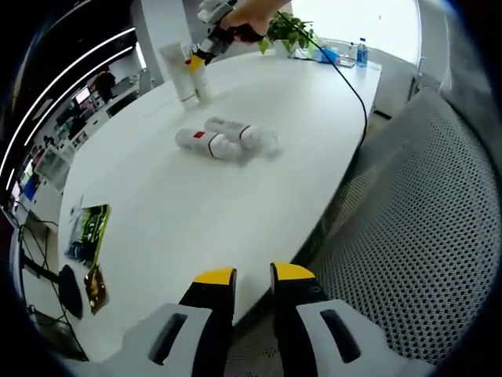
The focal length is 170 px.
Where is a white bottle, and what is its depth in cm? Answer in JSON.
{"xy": [212, 144], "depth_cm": 20.4}
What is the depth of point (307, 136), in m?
0.233
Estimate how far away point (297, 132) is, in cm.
24.1
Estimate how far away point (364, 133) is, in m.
0.229
